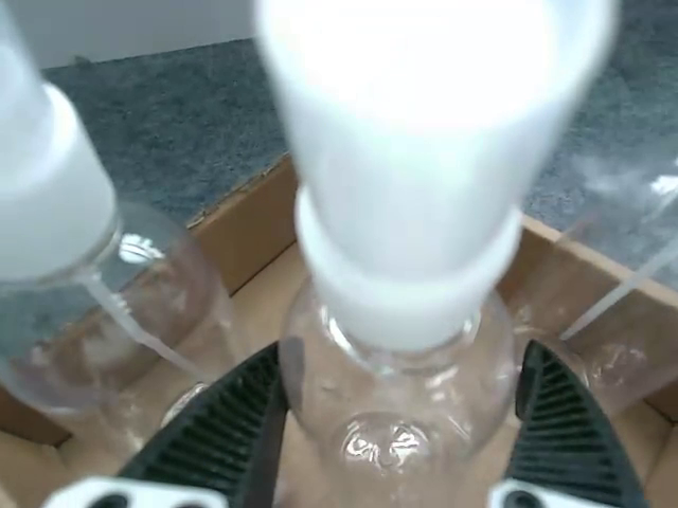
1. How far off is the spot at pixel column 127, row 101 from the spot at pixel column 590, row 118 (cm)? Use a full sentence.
Taking depth into account, the spot at pixel column 590, row 118 and the spot at pixel column 127, row 101 are 25.2 cm apart.
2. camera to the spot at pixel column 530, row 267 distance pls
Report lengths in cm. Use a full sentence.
The spot at pixel column 530, row 267 is at a depth of 15.8 cm.
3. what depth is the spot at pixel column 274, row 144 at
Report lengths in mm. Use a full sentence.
Looking through the camera, the spot at pixel column 274, row 144 is about 245 mm away.
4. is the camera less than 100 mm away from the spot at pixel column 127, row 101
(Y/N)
N
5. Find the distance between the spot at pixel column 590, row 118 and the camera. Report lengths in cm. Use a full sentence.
In camera coordinates, the spot at pixel column 590, row 118 has a depth of 25.0 cm.
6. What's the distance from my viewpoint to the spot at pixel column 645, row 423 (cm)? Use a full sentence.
The spot at pixel column 645, row 423 lies at roughly 15.3 cm from the camera.
